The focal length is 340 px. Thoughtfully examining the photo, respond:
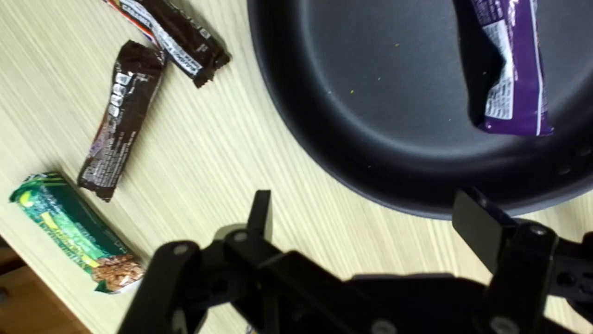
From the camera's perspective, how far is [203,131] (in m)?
0.28

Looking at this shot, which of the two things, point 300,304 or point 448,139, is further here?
point 448,139

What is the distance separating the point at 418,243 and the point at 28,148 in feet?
1.19

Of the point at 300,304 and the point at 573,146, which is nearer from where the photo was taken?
the point at 300,304

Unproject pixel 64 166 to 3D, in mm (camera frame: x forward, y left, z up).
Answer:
(302, 210, -3)

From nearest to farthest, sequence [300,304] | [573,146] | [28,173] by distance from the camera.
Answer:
[300,304]
[573,146]
[28,173]

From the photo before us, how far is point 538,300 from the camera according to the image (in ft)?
0.25

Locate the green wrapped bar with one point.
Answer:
(77,232)

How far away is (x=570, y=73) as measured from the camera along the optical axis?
0.25 m

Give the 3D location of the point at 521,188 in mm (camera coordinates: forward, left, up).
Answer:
(243, -159, -18)

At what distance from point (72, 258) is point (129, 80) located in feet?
0.62

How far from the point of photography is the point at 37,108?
0.922 ft

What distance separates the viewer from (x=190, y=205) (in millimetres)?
313

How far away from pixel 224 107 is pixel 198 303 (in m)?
0.20

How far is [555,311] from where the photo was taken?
1.129 feet

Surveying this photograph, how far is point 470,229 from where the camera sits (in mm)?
143

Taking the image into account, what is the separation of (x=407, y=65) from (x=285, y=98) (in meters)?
0.10

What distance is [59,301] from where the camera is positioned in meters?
1.38
